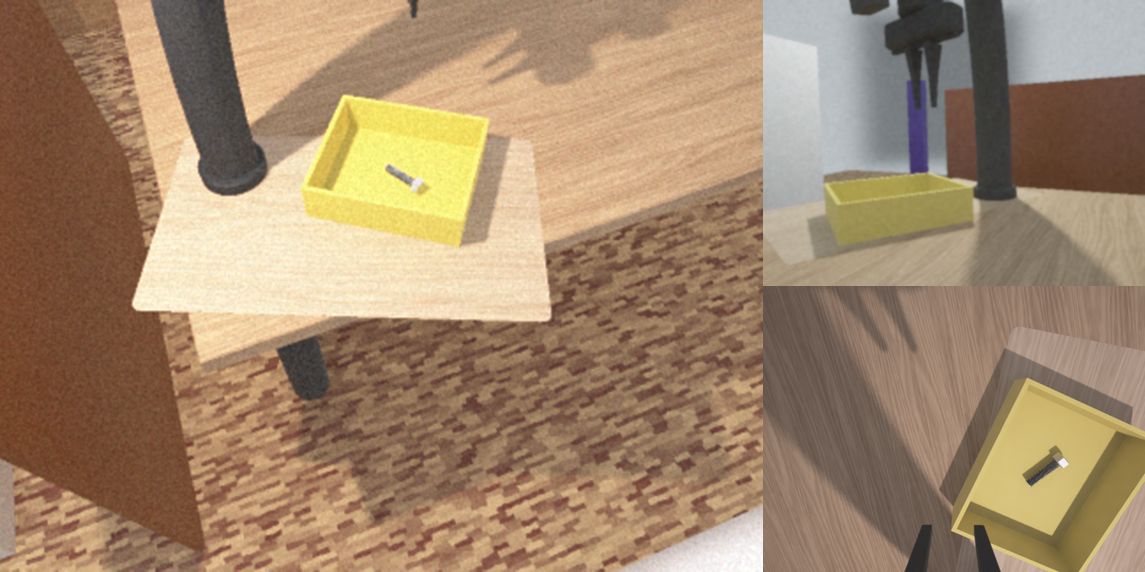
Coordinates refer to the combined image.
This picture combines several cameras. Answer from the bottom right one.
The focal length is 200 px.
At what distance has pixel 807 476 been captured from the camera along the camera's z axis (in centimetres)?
29.9

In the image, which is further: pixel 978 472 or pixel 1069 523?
pixel 1069 523

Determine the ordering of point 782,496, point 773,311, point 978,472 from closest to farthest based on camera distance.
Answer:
point 978,472, point 773,311, point 782,496

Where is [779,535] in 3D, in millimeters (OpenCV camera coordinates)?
(-273, 166, 319)

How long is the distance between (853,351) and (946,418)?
0.15m

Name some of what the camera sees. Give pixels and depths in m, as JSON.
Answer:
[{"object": "bin", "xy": [1063, 497], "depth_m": 0.285}, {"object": "bolt", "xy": [1048, 468], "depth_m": 0.265}]

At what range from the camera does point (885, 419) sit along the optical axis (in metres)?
0.28

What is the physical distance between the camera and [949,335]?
25.5 centimetres

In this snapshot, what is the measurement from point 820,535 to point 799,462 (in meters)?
0.12

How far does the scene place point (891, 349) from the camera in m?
0.26

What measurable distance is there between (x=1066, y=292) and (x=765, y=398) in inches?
16.13

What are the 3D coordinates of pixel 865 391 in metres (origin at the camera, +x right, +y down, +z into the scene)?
(-0.118, -0.050, 0.272)

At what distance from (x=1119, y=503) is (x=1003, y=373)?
0.20 m

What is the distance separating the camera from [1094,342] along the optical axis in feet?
0.82

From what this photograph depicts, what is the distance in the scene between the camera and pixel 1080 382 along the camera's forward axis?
259 millimetres

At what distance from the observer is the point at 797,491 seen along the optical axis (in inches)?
11.96

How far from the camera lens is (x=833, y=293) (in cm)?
25.1
